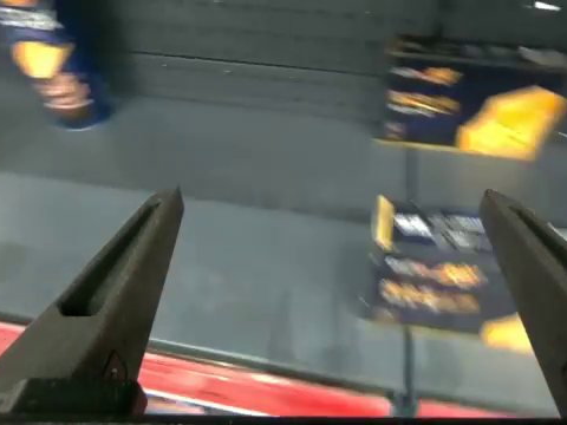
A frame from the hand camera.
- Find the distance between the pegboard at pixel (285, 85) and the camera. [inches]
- 17.9 inches
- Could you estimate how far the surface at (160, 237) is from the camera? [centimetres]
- 10.4 centimetres
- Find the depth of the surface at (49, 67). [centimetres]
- 39.1 centimetres
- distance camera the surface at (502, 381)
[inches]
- 10.3 inches
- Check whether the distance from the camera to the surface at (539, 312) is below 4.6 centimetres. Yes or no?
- No
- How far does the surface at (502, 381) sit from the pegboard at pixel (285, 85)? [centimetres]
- 36.4 centimetres
